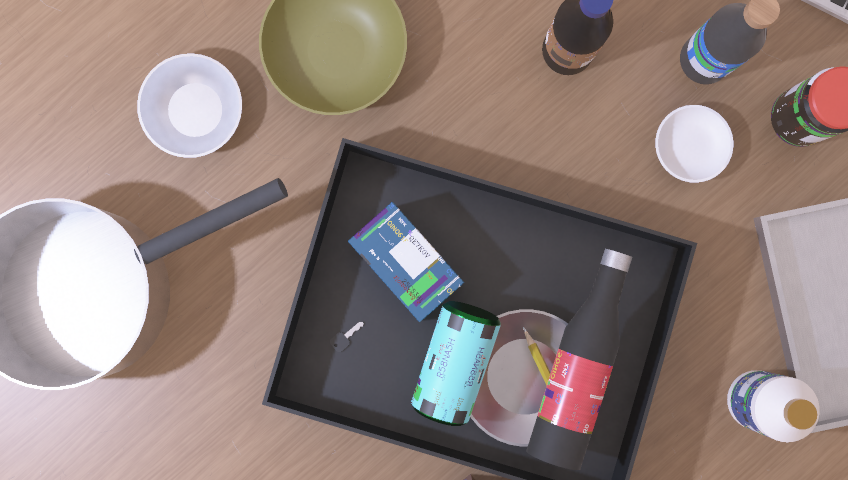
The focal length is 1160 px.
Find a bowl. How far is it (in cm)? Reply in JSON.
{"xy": [189, 105], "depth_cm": 133.4}
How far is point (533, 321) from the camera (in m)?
1.306
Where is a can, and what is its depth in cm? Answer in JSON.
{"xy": [455, 363], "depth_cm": 122.8}
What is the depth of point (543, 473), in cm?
131.5
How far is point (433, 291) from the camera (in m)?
1.251
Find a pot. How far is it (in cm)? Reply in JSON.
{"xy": [90, 286], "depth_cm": 132.4}
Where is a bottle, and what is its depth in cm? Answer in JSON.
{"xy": [727, 40], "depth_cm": 117.9}
